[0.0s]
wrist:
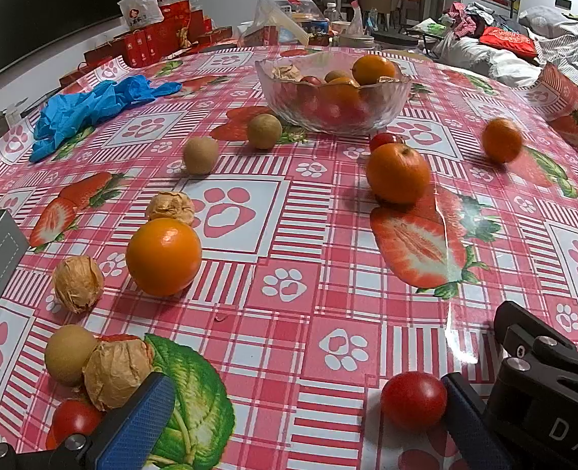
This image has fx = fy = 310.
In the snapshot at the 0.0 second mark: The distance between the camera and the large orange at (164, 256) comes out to 123 millimeters.
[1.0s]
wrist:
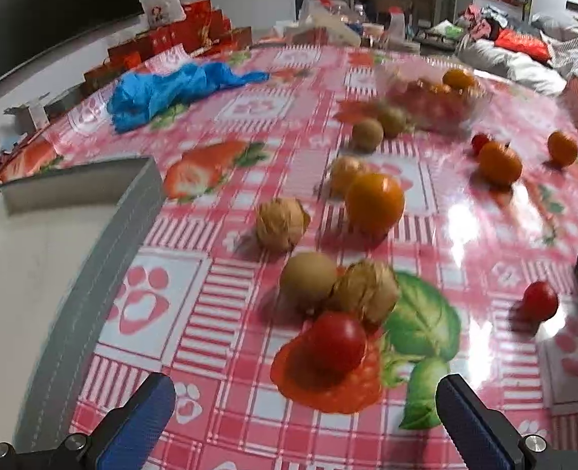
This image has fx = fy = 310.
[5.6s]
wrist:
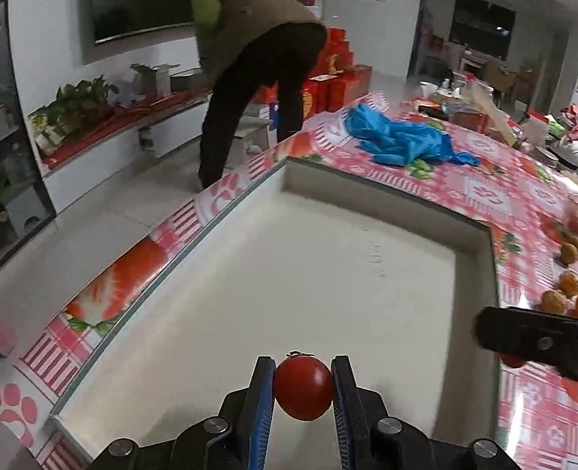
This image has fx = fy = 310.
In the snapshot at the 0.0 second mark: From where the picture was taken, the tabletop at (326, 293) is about 137 millimeters away.
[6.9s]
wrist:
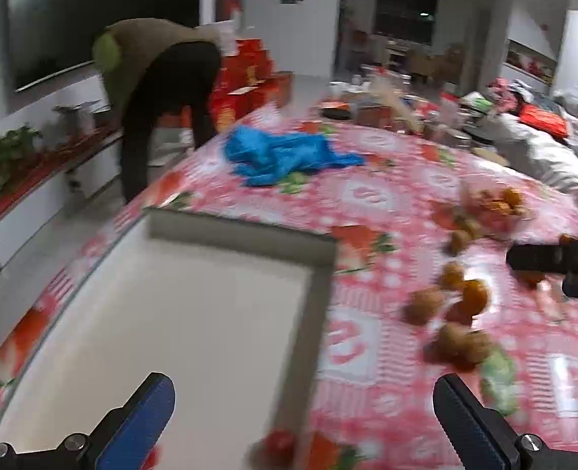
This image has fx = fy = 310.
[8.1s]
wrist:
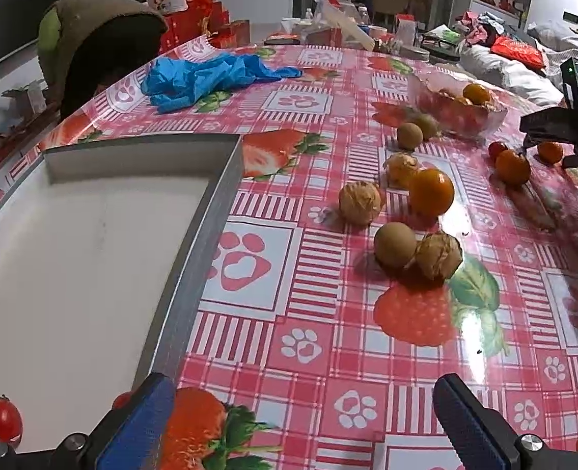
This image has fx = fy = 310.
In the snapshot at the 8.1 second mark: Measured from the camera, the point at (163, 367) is 113 millimeters away.
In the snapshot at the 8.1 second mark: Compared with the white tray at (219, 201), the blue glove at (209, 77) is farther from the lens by 174 millimeters.
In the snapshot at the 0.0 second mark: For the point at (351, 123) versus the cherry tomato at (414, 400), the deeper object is the point at (351, 123).
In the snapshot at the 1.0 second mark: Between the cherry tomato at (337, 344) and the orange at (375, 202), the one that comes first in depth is the cherry tomato.
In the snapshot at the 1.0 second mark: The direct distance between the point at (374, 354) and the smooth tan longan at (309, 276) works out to 45 millimeters.
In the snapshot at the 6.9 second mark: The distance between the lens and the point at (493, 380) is 204 millimeters.
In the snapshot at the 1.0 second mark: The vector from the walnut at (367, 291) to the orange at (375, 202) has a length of 54 millimeters.
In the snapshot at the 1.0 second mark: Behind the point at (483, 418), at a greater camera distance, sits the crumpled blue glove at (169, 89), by 275 millimeters.
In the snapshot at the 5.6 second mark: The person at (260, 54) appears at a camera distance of 918 millimeters.
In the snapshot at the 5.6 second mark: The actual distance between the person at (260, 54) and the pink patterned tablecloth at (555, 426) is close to 1113 millimeters.
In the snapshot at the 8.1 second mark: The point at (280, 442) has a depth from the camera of 114 millimeters.
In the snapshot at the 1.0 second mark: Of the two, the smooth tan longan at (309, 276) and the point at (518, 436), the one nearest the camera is the point at (518, 436).
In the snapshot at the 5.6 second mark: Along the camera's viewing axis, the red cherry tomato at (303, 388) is 103 millimeters out.
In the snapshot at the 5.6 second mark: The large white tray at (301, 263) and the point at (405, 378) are 118 millimeters apart.
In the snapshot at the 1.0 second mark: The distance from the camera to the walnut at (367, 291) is 125 millimeters.
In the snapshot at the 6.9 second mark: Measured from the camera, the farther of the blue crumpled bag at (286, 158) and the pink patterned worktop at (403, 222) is the blue crumpled bag.
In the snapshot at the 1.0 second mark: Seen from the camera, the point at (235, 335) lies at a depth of 138 millimeters.
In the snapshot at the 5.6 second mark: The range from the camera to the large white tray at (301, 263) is 246 millimeters.
